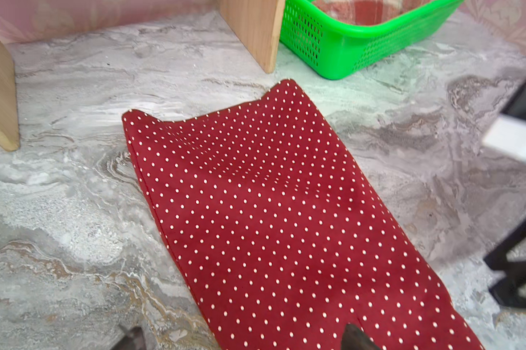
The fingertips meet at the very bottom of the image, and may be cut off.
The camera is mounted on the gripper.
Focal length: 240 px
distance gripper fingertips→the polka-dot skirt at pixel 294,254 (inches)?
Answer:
~7.0 in
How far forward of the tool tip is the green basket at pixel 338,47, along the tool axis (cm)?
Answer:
~34.8 cm
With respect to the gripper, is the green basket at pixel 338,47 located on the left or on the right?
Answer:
Right
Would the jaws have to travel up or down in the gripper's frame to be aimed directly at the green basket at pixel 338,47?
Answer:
Up
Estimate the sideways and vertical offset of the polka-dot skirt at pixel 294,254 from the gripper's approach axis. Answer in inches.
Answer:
Right by 2.1 in, down by 3.2 in
